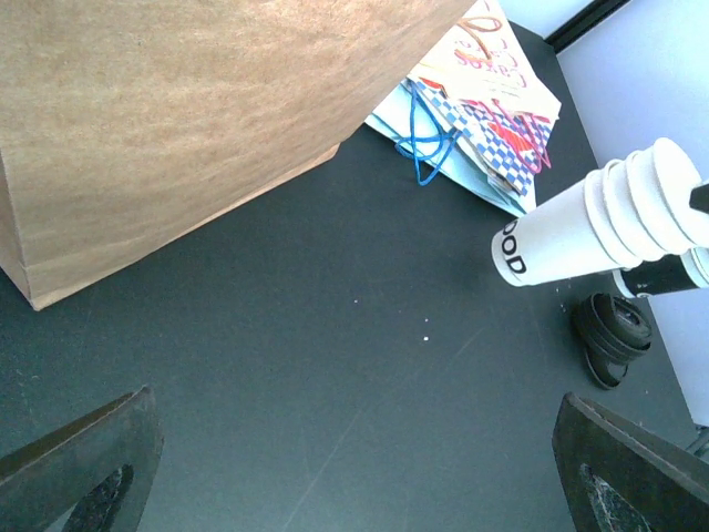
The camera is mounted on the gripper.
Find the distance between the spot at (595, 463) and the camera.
about 7.9 cm

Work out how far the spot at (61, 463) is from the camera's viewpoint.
about 6.6 cm

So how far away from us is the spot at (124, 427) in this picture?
about 8.2 cm

